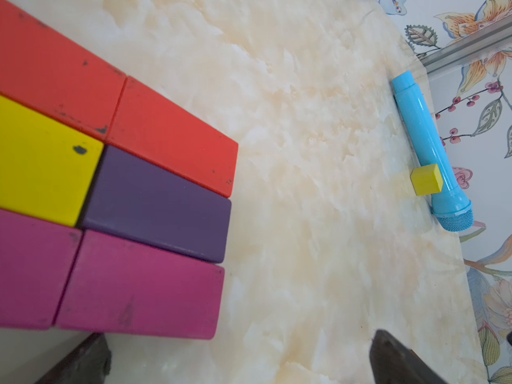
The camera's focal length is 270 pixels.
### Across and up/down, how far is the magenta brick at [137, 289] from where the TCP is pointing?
left by 1.5 in, up by 0.7 in

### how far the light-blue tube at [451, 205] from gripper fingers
roughly 16.6 in

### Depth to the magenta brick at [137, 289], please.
roughly 3.8 in

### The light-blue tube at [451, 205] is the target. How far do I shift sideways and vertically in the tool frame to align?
right by 12.0 in, down by 3.9 in

